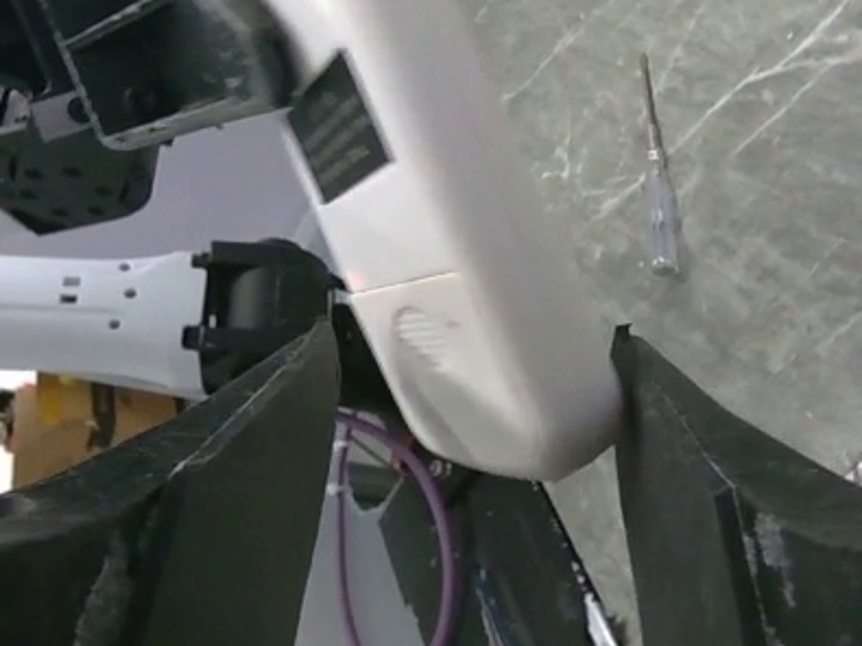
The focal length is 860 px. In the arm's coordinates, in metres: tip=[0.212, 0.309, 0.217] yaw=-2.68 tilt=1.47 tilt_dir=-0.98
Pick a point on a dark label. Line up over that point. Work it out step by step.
Dark label: pixel (334, 127)
Where the gripper would land: (471, 350)
Gap right in the picture ≈ 0.018 m (measured in the arm's xy plane; from this camera angle, the point appears left of the landing spot)
Gap up in the picture ≈ 0.020 m
Picture right, in the arm's axes = (cos(yaw), sin(yaw)) = (cos(-2.68), sin(-2.68)) = (-0.895, -0.445)
Picture up, in the arm's axes = (-sin(yaw), cos(yaw)) = (0.445, -0.895)
Move = gap right · picture right + gap up · picture up = 0.018 · (-0.895, -0.445) + 0.020 · (0.445, -0.895) = (-0.007, -0.026) m
New position = tip + move = (0.212, 0.309) + (-0.007, -0.026) = (0.205, 0.283) m
Distance to move = √((-0.007)² + (-0.026)²) = 0.027 m
Already lined up (within 0.02 m)? 0.027 ≥ 0.02, so no
